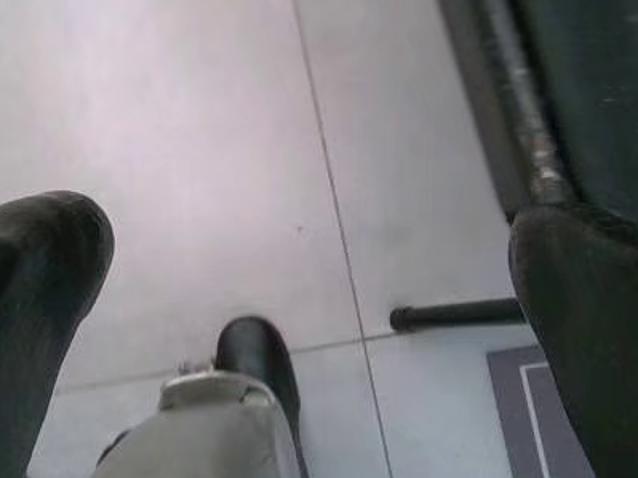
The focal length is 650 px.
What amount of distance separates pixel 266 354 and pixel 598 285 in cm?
54.9

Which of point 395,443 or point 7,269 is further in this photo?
point 395,443

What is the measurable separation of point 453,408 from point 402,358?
6.5cm

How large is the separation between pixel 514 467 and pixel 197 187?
0.398 meters

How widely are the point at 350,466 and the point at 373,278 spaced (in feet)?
0.583

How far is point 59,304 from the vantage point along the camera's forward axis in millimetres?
84

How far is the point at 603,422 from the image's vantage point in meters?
0.086

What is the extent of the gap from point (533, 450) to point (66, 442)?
0.445 metres

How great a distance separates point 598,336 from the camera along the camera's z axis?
0.086 metres

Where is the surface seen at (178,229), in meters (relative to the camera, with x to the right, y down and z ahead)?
(-0.141, -0.010, 0.640)

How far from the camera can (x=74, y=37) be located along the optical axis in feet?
2.105

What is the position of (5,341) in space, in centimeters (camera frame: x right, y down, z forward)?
(-3.3, 1.1, 6.6)

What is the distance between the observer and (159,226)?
640 millimetres

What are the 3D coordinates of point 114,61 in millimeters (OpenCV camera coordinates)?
(-211, -183, 641)

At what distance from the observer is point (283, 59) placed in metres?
0.641

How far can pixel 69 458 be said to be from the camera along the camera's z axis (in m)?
0.632

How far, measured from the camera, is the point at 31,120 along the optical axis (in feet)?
2.102

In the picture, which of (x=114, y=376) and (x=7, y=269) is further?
(x=114, y=376)

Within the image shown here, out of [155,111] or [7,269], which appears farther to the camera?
[155,111]

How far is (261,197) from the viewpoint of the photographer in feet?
2.102
